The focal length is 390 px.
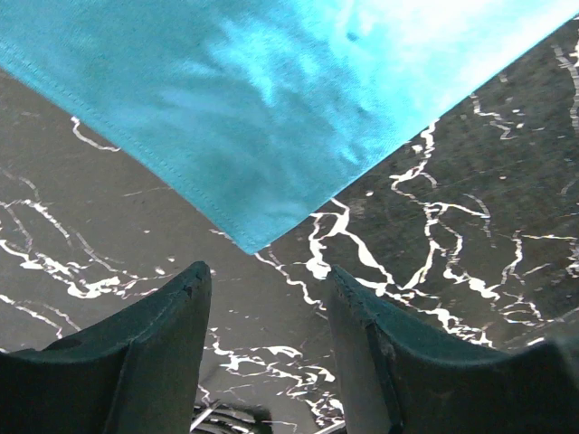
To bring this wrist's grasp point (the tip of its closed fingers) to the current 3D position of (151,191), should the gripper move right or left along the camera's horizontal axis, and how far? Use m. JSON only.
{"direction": "left", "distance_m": 0.057}

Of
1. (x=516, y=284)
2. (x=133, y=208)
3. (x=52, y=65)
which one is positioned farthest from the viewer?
(x=516, y=284)

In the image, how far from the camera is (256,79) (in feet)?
0.511

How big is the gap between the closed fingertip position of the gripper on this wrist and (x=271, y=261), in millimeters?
76

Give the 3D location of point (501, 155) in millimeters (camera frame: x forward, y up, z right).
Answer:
(197, 30, 105)

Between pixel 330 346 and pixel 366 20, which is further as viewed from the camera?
pixel 330 346

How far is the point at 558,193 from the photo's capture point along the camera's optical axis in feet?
0.717

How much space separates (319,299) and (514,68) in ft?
0.531

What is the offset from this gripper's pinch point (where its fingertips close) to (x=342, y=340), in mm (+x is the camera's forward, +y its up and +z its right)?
(-39, -16, 24)

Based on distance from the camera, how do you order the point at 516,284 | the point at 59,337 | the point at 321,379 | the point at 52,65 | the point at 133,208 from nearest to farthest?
1. the point at 52,65
2. the point at 133,208
3. the point at 59,337
4. the point at 516,284
5. the point at 321,379

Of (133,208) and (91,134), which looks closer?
(91,134)

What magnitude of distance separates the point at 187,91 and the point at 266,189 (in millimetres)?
56

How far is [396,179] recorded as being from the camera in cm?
19.8

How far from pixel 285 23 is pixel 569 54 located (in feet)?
0.396

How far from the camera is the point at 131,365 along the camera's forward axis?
6.4 cm

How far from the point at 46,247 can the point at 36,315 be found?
6.2cm

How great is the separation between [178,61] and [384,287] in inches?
7.09

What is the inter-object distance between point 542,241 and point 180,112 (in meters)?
0.224

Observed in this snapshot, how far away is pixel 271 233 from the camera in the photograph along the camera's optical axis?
0.647 ft

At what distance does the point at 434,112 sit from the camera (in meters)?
0.168

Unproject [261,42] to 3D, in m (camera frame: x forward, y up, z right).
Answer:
(0.148, 0.066, -0.011)

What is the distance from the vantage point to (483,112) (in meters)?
0.180

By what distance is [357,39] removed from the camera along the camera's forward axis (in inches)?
5.94

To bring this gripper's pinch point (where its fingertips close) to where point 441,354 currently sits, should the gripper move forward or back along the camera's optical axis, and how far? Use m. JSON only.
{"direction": "back", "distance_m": 0.084}

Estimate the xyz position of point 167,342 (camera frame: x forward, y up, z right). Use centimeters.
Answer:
(8.6, -2.8, -2.7)

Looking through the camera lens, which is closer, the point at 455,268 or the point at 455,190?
the point at 455,190

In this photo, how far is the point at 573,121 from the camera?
189 mm
